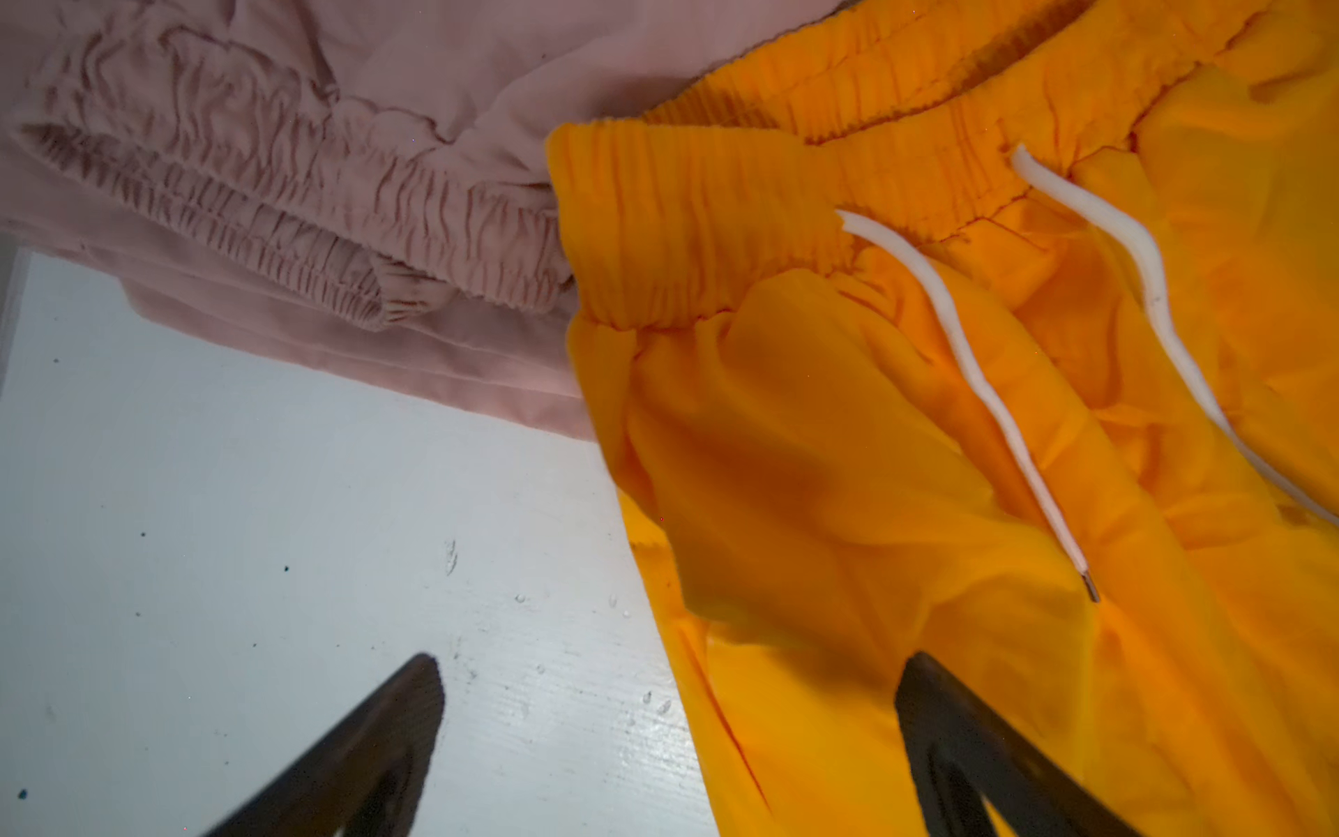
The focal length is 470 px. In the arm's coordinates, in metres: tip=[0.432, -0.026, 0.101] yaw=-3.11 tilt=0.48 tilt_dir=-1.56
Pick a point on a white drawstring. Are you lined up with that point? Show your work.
White drawstring: pixel (979, 377)
Going straight down, the gripper lands at: (659, 551)
Gap right in the picture ≈ 0.099 m
Gap up in the picture ≈ 0.060 m
Picture right, in the arm's axes = (cos(yaw), sin(yaw)) = (cos(-3.11), sin(-3.11)) = (-1.000, -0.032)
Picture up, in the arm's axes = (-sin(yaw), cos(yaw)) = (0.032, -1.000)
Move = gap right · picture right + gap up · picture up = 0.099 · (-1.000, -0.032) + 0.060 · (0.032, -1.000) = (-0.097, -0.063) m
Target = tip + move = (0.432, -0.026) + (-0.097, -0.063) = (0.335, -0.089) m
Distance to move = √((-0.097)² + (-0.063)²) = 0.116 m
Lined up (within 0.02 m)? 0.116 ≥ 0.02, so no
